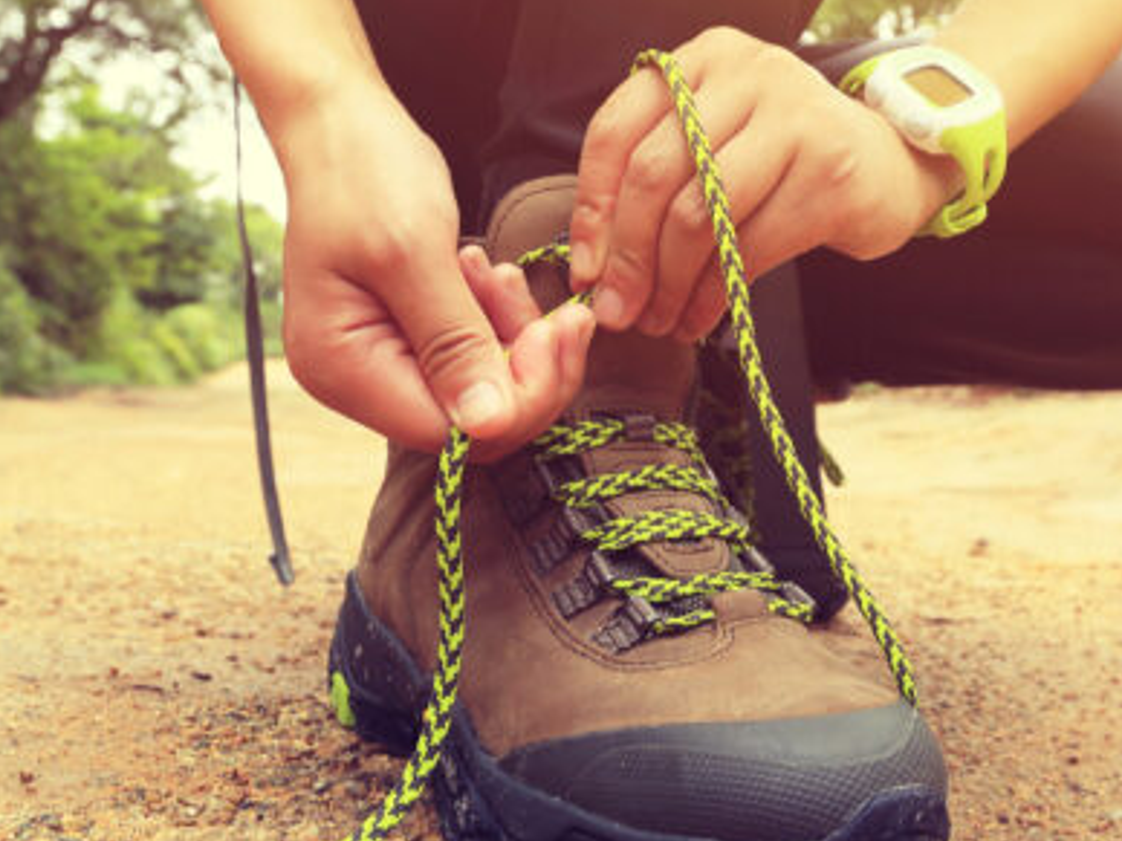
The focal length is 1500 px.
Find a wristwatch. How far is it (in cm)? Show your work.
Pixel: (941, 119)
Opposite edges: (892, 47), (993, 197)
Apparent size = sqrt((993 - 892)^2 + (197 - 47)^2) = 181 px
Physical size: about 4.3 cm
Distance = focal length * physical size / apparent size = 1500 * 4.3 / 181 = 35.6 cm
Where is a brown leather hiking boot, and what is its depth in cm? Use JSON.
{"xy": [628, 657], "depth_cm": 33.9}
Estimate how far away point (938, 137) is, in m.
0.351
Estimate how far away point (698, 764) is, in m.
0.310
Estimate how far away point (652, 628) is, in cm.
34.3
